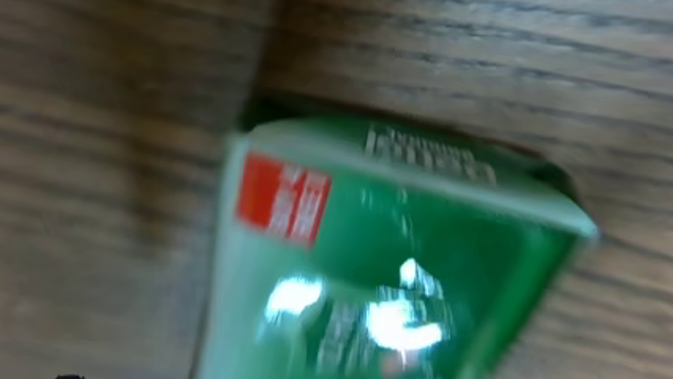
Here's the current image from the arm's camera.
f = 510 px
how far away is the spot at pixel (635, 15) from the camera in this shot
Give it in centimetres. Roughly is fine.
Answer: approximately 8cm
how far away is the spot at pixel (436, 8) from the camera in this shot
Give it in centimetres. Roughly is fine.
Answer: approximately 8cm
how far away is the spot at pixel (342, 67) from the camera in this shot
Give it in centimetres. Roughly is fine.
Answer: approximately 9cm
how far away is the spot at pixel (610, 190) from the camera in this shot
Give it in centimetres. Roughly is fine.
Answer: approximately 9cm
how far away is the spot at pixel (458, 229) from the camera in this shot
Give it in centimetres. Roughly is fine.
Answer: approximately 7cm
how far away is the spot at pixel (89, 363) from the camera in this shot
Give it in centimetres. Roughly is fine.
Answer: approximately 13cm
